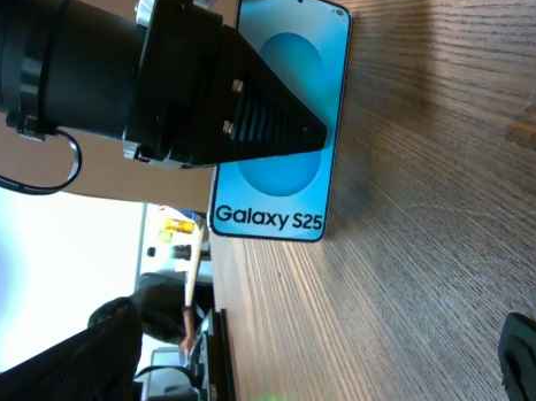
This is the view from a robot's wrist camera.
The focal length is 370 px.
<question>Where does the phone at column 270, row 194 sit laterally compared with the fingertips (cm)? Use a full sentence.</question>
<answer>Measured left/right from the fingertips, the phone at column 270, row 194 sits 3.0cm to the left.</answer>
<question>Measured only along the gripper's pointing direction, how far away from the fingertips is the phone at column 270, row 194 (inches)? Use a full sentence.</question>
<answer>Measured along the approach axis, the fingertips are short of the phone at column 270, row 194 by 4.9in.</answer>
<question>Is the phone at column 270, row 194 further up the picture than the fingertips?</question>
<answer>Yes.</answer>
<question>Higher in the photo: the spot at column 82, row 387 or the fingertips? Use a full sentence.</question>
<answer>In the photo, the fingertips appear higher than the spot at column 82, row 387.</answer>
